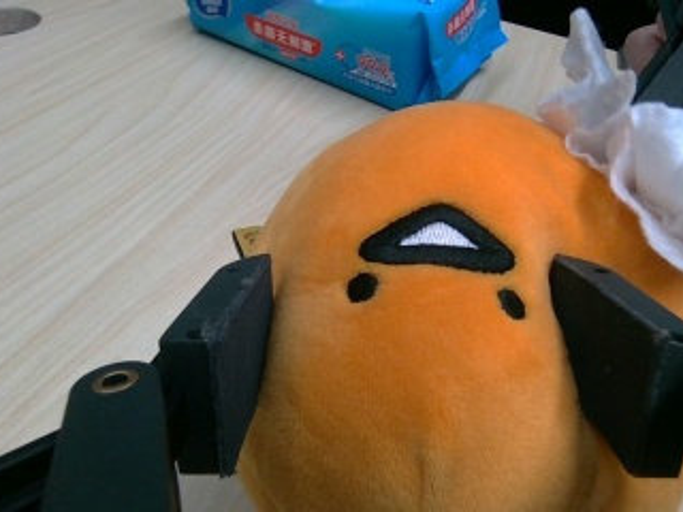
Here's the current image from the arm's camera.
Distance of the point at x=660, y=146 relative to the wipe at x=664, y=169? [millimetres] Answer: 5
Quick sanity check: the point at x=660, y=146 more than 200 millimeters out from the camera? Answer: no
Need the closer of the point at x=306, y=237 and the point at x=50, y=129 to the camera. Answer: point at x=306, y=237
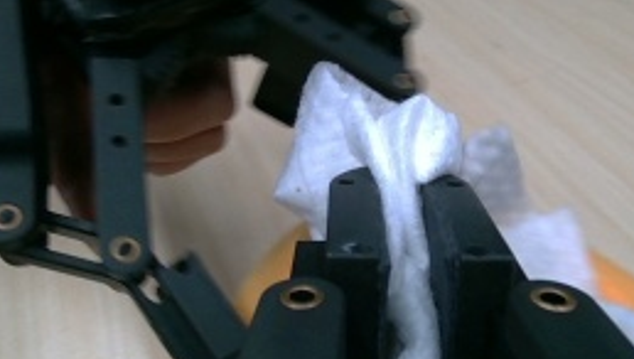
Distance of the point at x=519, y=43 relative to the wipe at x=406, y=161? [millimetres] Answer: 313
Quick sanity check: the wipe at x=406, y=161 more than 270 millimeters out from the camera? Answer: no
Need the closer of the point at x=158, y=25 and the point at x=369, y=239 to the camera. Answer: point at x=369, y=239
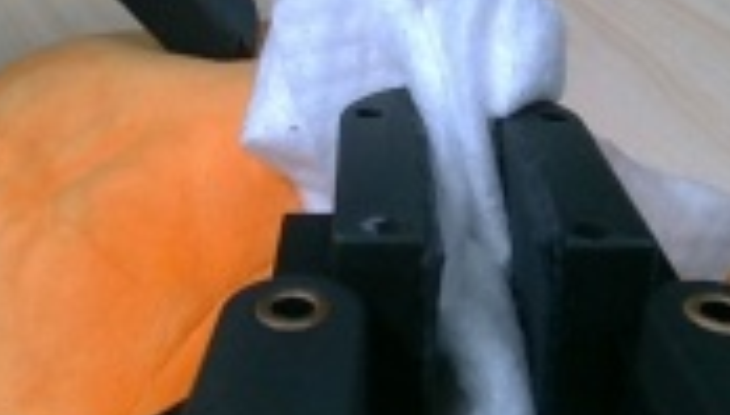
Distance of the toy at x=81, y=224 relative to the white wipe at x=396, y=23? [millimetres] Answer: 48
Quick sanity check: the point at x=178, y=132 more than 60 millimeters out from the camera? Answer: yes
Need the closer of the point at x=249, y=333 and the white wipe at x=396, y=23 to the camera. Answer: point at x=249, y=333
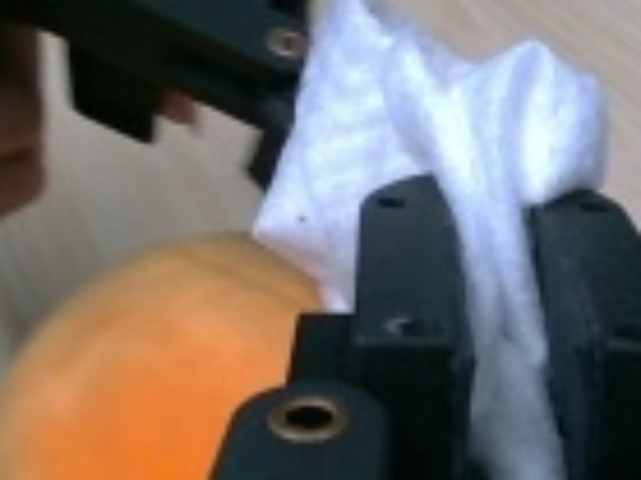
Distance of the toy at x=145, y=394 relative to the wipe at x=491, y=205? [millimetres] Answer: 43
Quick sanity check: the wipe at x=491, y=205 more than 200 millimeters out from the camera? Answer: no
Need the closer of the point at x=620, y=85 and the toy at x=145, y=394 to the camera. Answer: toy at x=145, y=394
